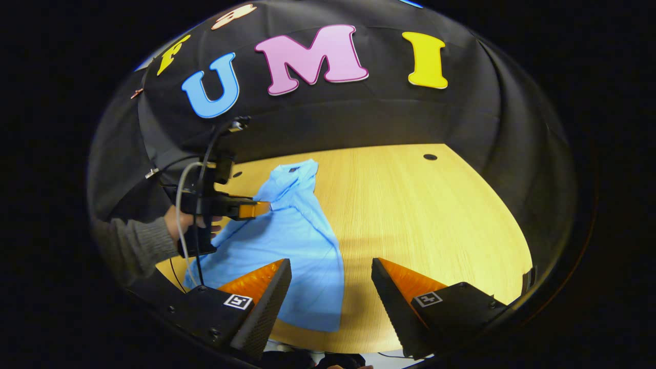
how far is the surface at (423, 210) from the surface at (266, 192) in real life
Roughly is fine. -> 0.42 m
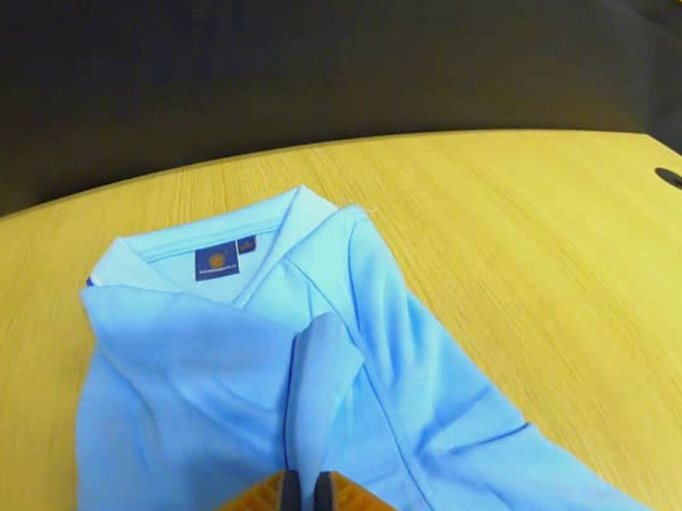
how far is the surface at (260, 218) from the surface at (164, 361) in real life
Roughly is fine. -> 0.14 m
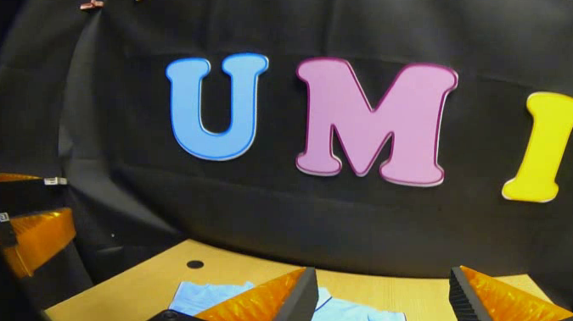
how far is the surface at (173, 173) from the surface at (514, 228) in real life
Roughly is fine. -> 0.81 m
